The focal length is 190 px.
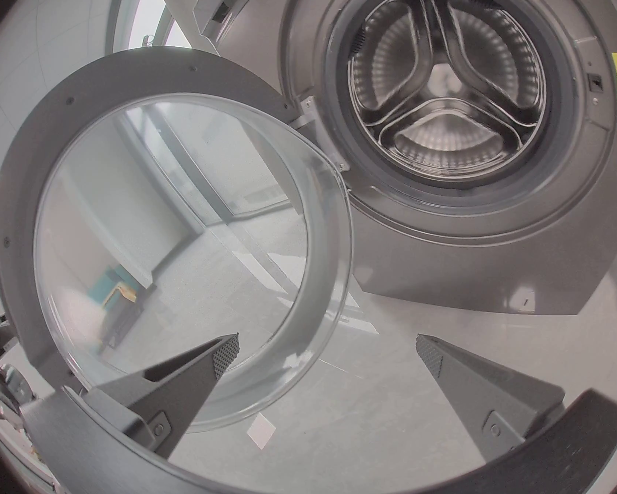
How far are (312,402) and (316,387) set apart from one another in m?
0.041

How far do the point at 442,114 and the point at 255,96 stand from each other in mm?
439

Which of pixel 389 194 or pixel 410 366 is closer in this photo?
pixel 389 194

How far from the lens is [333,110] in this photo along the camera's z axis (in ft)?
0.789

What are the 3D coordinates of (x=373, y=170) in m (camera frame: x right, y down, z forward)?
(0.103, -0.123, 0.283)

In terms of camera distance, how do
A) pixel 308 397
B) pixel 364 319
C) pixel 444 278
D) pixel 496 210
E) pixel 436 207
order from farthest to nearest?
pixel 364 319
pixel 308 397
pixel 444 278
pixel 436 207
pixel 496 210

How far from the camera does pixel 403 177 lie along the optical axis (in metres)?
0.289

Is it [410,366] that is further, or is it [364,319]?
[364,319]

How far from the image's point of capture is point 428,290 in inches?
15.72

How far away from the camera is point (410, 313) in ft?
1.517

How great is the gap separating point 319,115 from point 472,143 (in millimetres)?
394

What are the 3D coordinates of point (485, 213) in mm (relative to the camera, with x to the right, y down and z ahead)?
(256, -47, 210)

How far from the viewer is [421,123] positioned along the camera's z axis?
392 mm

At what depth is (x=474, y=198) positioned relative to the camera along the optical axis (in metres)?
0.210

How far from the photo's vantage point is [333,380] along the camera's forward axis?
0.439 meters

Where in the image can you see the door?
[175, 253]

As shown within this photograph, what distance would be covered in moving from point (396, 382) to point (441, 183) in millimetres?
427

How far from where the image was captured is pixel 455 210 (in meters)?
0.240
